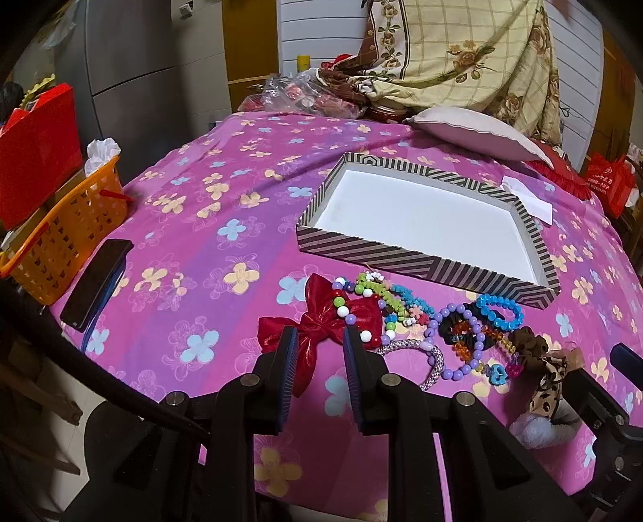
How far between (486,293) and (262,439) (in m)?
0.259

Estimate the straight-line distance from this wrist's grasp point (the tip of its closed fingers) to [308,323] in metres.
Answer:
0.072

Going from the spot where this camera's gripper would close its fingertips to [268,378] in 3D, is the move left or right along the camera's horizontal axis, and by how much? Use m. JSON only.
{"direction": "left", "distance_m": 0.019}

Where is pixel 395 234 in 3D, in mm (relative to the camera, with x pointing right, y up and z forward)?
(93, 44, 302)

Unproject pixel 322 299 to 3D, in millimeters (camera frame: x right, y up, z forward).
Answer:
(1, -26, 214)

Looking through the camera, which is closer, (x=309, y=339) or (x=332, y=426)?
(x=332, y=426)

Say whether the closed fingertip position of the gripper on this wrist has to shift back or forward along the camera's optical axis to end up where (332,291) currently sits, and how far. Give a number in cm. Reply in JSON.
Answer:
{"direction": "forward", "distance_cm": 8.5}

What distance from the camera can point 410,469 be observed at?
4.0cm

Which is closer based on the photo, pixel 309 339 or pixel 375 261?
pixel 309 339

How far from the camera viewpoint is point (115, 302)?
231 mm

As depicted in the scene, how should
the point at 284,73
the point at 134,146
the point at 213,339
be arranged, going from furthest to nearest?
the point at 284,73, the point at 134,146, the point at 213,339

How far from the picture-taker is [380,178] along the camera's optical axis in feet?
1.312

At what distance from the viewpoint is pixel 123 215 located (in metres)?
0.342

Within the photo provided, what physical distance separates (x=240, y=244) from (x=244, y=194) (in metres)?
0.105

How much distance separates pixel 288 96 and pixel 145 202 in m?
0.688

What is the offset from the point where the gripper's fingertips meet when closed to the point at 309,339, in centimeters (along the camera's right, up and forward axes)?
(-1.0, -2.2, 6.4)

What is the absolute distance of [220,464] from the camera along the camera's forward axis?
0.136 ft

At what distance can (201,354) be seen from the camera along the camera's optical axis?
0.647ft

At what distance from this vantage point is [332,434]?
6.12 inches

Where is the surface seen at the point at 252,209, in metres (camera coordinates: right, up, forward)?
(-0.102, 0.088, 0.344)

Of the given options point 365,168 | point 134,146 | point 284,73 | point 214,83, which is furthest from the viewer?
point 214,83

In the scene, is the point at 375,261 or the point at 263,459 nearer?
the point at 263,459

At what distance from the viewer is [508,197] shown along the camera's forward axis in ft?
1.107

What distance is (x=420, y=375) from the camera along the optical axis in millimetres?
185

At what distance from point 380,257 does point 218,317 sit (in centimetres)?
17.4

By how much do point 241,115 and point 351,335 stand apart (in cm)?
86.8

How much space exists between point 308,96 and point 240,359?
99.0 centimetres
